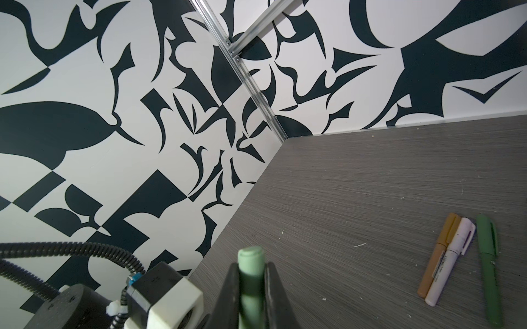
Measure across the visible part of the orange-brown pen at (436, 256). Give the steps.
Actual span ~ 13.5 cm
Edges: (419, 296), (456, 214)
Apparent span = sqrt((456 - 419)**2 + (296 - 214)**2) = 90 px
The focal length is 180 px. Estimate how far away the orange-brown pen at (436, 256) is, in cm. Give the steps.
Depth = focal length * actual span / apparent span = 180 * 13.5 / 90 = 27.0 cm
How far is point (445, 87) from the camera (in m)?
0.41
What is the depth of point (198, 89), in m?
0.67
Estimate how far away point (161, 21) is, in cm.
59.2
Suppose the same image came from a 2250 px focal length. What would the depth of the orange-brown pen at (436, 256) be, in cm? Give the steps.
Depth = focal length * actual span / apparent span = 2250 * 13.5 / 90 = 337.5 cm
